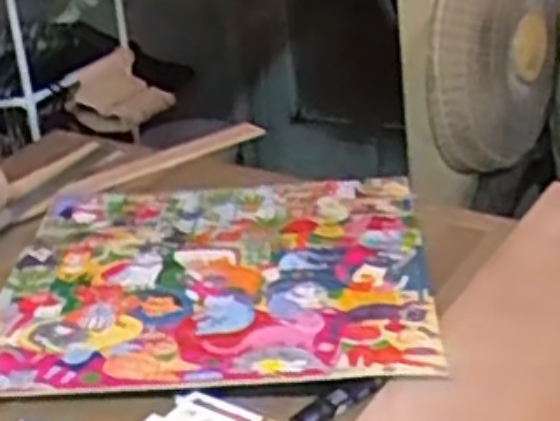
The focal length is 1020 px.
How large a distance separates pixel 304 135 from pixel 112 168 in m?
1.331

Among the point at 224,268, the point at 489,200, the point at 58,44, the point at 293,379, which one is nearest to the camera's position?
the point at 293,379

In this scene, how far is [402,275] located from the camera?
46.84 inches

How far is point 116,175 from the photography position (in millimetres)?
1511

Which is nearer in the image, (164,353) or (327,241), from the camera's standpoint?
(164,353)

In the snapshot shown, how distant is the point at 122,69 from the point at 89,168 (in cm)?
100.5

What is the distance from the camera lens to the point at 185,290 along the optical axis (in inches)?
46.58

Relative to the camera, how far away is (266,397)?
1020mm

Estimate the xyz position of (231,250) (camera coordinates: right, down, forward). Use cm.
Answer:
(-6.1, 5.0, 126.7)

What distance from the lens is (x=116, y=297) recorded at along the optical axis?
118.8 cm

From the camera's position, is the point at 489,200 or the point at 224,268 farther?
the point at 489,200

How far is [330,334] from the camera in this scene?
1.087m

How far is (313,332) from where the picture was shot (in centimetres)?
109.5

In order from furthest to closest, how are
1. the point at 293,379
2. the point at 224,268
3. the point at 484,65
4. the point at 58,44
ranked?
the point at 58,44 > the point at 484,65 > the point at 224,268 > the point at 293,379

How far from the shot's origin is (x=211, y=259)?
124.8 centimetres

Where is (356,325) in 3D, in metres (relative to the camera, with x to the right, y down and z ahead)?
(0.082, 0.123, 1.091)

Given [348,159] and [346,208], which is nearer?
[346,208]

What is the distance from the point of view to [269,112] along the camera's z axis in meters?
2.701

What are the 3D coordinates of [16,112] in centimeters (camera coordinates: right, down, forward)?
(-61.6, -22.9, 235.4)

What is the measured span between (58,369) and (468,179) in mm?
1093

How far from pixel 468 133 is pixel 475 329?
0.793m

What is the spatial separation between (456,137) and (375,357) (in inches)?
33.52

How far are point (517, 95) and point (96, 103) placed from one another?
3.517 ft
